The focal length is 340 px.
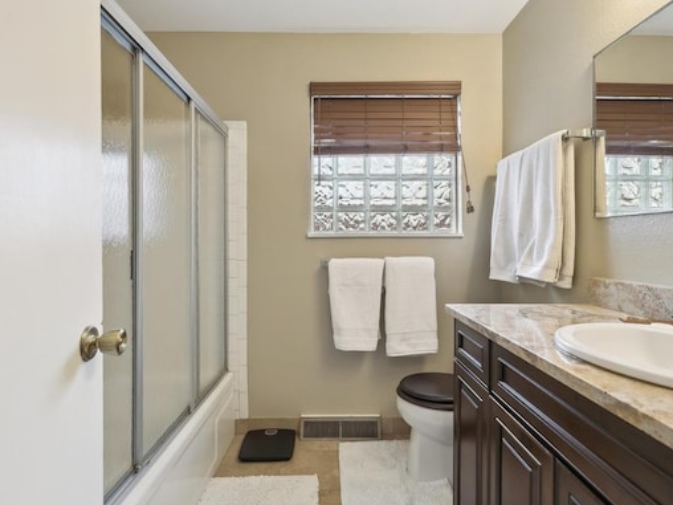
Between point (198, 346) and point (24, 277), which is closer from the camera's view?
point (24, 277)

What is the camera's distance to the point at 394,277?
1859mm

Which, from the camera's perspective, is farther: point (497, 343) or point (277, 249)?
point (277, 249)

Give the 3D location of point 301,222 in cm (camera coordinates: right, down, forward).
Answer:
(-20, -18, 197)

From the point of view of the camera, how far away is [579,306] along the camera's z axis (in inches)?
49.0

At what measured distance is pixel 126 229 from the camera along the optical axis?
1.05 metres

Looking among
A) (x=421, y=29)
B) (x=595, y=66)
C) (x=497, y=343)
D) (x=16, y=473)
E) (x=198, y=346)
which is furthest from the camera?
(x=421, y=29)

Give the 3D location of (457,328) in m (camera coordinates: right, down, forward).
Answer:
(0.45, 0.28, 1.26)

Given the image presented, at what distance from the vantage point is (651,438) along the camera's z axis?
511 millimetres

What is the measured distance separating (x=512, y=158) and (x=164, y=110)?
5.17ft

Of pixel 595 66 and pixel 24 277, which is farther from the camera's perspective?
pixel 595 66

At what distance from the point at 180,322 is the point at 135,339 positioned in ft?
1.13

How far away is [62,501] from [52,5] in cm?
82

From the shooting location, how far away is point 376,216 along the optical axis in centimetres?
205

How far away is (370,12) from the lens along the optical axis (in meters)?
1.78

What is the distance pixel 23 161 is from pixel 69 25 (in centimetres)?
28

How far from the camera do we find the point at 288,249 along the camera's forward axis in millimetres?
1971

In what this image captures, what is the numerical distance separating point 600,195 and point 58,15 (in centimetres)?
160

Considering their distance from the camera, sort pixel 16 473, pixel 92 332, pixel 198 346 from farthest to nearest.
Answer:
pixel 198 346
pixel 92 332
pixel 16 473

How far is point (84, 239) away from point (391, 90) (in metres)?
1.77

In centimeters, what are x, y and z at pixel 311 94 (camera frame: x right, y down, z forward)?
(-14, -91, 195)

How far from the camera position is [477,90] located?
77.5 inches

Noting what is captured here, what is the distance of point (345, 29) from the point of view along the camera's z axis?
1915 mm
